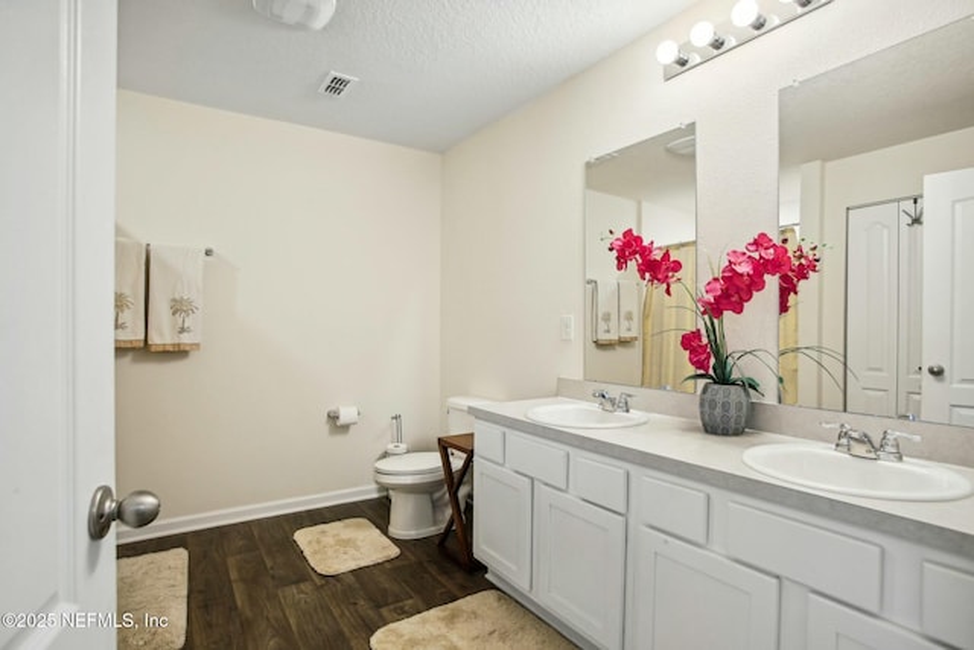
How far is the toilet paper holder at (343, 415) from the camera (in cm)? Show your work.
Edge pixels: (326, 417), (359, 415)
Actual size ~ 21.5 cm
Size in pixels = sqrt((359 - 326)**2 + (417 - 415)**2) = 33 px
Focal length ~ 500 px
Distance = focal length * actual size / size in pixels = 500 * 21.5 / 33 = 325.8 cm
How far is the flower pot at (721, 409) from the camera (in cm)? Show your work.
Edge pixels: (724, 384), (724, 436)
Actual size ~ 17.3 cm
Size in pixels = 436 - 384 = 52 px
Distance = focal length * actual size / size in pixels = 500 * 17.3 / 52 = 166.3 cm
